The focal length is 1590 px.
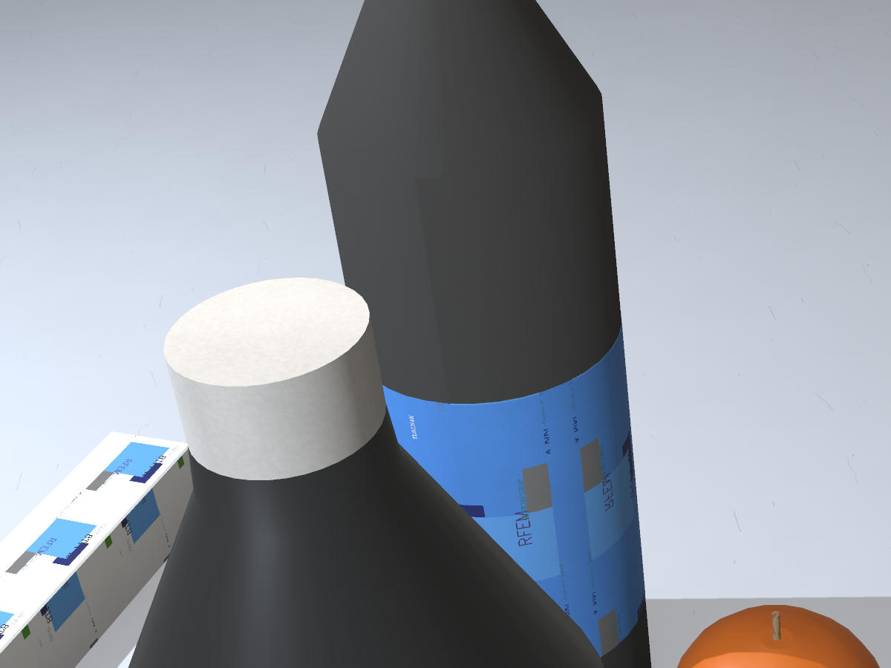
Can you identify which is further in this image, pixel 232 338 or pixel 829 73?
pixel 829 73

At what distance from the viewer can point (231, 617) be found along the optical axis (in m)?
0.232

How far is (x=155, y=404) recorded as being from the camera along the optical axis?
811 mm

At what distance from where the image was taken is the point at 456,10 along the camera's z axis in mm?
448

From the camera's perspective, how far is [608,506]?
1.734 ft

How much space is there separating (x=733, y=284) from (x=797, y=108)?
0.226 metres

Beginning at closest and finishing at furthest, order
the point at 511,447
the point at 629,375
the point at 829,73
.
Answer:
1. the point at 511,447
2. the point at 629,375
3. the point at 829,73

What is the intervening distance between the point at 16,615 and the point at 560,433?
246 mm

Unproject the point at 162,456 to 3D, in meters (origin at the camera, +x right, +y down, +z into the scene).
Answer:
(-0.124, 0.054, 0.700)

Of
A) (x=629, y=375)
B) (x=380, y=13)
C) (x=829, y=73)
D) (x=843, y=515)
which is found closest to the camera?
(x=380, y=13)

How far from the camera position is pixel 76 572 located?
25.15 inches

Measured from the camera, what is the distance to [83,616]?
64.6cm

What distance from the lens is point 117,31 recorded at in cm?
132.6

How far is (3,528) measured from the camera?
0.736 meters

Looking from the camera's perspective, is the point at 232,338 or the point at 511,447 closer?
the point at 232,338

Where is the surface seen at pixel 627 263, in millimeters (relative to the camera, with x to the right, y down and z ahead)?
(100, -39, 874)

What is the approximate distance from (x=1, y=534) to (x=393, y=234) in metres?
0.347

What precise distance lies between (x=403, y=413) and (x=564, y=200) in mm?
89

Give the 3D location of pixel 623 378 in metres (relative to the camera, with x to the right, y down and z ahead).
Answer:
(0.058, 0.015, 0.523)

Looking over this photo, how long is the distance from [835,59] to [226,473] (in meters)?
0.925

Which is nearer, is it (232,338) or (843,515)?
(232,338)

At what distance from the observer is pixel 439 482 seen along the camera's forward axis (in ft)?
1.678

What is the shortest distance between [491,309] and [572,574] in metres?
0.108
